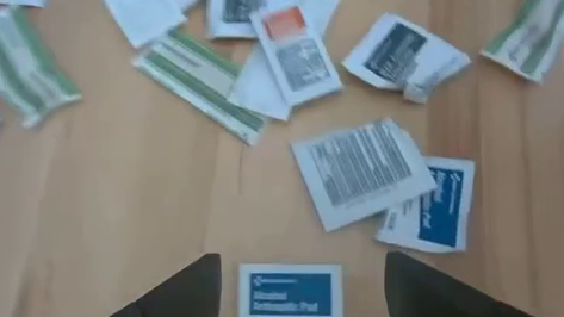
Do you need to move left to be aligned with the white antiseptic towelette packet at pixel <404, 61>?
No.
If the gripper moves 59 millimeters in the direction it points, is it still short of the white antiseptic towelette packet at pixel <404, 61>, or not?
Yes.
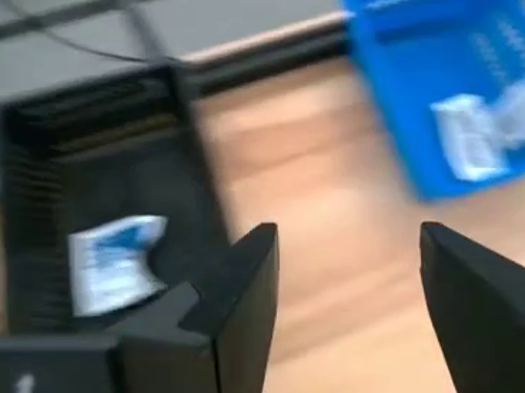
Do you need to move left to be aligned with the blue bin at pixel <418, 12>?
No.
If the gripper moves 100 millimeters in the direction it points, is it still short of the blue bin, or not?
Yes.
